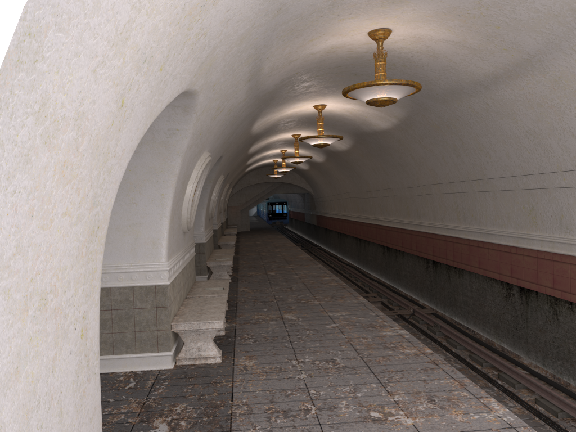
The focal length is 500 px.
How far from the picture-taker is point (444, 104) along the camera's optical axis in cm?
866

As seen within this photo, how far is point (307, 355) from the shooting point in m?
6.08

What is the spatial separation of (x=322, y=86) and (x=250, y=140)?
4.15m

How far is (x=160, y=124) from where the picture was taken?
196 inches

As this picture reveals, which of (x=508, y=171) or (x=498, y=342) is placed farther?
(x=498, y=342)

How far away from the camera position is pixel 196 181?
6.84m

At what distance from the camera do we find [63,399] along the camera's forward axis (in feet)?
7.87

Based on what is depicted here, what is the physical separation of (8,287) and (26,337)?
0.30 meters

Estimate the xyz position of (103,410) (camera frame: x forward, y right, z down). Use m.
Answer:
(4.62, -1.71, 1.80)

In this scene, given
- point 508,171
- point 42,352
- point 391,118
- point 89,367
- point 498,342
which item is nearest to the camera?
point 42,352

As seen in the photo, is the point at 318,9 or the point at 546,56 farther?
the point at 546,56

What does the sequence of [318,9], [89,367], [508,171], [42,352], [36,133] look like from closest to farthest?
1. [36,133]
2. [42,352]
3. [89,367]
4. [318,9]
5. [508,171]

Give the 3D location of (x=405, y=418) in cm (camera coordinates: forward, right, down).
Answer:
(426, 100, 173)

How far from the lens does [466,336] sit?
1023cm

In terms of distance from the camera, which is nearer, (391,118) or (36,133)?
(36,133)

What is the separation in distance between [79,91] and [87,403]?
1.73 metres

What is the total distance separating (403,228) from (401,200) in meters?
0.80

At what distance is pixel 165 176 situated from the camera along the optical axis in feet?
18.1

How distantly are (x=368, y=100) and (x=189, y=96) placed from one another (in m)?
2.71

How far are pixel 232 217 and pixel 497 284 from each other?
23.6 metres

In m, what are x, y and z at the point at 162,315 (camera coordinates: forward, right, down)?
(5.74, -1.45, 1.14)

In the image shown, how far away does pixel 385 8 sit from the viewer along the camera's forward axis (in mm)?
5581

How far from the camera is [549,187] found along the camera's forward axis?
7.45m
